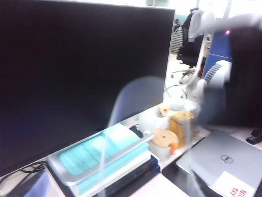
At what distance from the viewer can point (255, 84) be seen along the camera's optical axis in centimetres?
16.0

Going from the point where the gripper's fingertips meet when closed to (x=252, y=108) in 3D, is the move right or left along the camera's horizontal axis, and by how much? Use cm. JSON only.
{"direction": "right", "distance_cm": 10.8}

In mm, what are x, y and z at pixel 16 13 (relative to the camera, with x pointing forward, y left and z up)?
(291, 186, 134)

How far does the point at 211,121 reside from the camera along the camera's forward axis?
15.5cm

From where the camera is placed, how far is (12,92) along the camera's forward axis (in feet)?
1.067

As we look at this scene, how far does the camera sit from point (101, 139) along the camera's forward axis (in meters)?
0.605

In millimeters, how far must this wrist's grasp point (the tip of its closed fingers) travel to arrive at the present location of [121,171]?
470

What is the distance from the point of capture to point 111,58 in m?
0.452

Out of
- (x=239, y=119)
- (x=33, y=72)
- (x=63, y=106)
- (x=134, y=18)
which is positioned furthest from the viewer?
(x=134, y=18)

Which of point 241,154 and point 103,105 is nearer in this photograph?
point 103,105

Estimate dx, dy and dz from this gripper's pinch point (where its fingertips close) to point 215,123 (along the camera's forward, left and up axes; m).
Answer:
(0.062, -0.077, 0.018)

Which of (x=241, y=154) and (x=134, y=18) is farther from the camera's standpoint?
(x=241, y=154)

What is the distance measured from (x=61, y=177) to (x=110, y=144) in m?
0.168

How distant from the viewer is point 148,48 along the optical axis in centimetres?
53.2

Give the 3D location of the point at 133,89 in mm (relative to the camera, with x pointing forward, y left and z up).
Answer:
(553, 3, 28)

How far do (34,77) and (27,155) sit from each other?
0.167 metres

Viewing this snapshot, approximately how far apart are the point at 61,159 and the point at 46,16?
37.0 centimetres

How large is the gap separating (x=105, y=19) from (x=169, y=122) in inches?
18.58

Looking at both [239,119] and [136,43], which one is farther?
[136,43]

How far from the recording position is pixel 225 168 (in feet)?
2.088

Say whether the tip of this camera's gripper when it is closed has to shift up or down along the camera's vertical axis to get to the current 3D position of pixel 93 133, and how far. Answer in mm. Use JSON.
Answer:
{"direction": "down", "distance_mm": 55}

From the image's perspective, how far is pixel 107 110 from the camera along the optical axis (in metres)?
0.507

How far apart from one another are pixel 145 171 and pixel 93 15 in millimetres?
457

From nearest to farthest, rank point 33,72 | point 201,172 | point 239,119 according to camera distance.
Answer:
point 239,119 < point 33,72 < point 201,172

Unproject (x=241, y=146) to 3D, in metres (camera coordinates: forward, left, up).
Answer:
(0.751, -0.429, -0.191)

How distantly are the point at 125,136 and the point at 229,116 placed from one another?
0.492 metres

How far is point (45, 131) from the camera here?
0.398m
